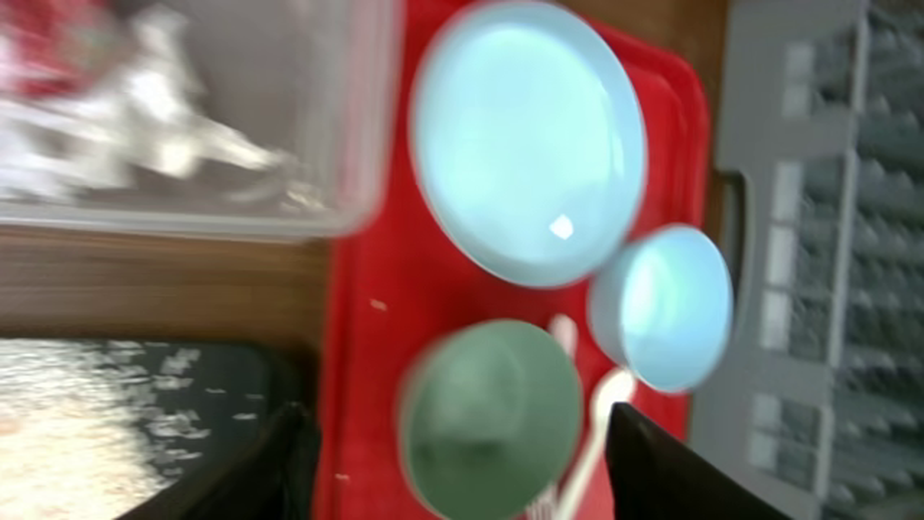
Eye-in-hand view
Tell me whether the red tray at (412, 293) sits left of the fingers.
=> Yes.
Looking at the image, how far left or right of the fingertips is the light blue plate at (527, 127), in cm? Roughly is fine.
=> 4 centimetres right.
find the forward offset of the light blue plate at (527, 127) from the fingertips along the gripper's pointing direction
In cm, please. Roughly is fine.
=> 26 centimetres.
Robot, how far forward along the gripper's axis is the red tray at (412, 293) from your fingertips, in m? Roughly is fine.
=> 0.18 metres.
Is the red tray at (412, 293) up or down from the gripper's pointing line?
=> Down.
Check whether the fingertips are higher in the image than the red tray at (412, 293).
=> No.
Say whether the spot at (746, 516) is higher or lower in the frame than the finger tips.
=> Lower.
